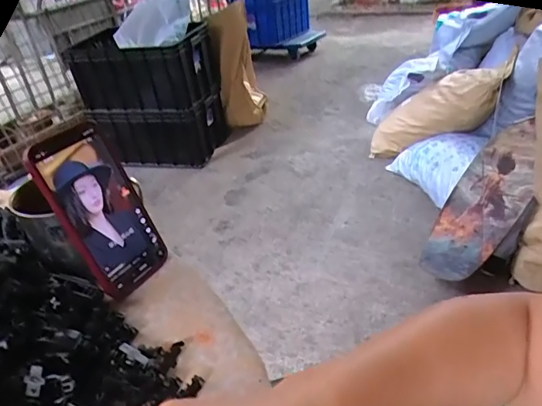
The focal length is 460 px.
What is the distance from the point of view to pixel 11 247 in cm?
45.3

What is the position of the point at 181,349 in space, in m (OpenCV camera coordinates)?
(-0.074, 0.121, 0.380)

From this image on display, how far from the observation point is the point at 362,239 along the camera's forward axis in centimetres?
148.5

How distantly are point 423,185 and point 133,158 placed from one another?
3.634 feet

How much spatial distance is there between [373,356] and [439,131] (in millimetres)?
1544

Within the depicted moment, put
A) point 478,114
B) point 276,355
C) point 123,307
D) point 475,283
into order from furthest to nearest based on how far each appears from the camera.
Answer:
point 478,114 > point 475,283 > point 276,355 > point 123,307

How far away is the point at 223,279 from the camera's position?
55.31 inches

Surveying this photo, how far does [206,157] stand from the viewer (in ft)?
5.563

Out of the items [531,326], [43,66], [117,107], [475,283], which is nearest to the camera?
[531,326]

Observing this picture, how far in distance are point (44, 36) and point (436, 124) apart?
1.517 metres

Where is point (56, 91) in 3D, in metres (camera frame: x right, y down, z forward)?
(-0.871, -0.453, 1.858)

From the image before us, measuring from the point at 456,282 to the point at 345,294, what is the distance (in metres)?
0.319

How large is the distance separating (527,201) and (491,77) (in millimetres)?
874

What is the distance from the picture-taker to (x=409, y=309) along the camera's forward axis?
4.270 feet

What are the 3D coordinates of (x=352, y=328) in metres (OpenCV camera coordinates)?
(0.226, 0.350, 1.276)

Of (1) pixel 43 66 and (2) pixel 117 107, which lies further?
(1) pixel 43 66

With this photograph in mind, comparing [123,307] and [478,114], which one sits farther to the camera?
[478,114]

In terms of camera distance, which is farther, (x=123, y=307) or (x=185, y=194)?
(x=185, y=194)

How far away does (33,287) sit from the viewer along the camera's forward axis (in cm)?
39.6

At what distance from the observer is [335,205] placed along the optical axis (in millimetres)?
1553

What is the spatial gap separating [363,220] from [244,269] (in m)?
0.431

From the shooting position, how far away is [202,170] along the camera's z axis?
1.696 metres

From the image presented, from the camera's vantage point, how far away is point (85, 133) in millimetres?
411
